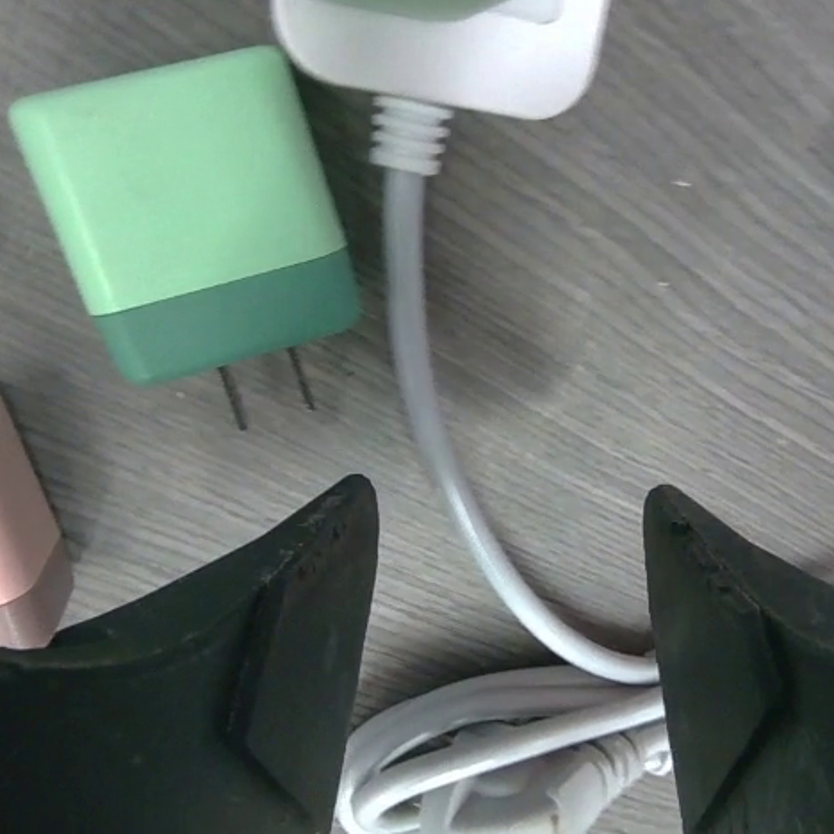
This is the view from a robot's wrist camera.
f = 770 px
3.8 inches wide hole, the plug located at (166, 148) pass or not Yes
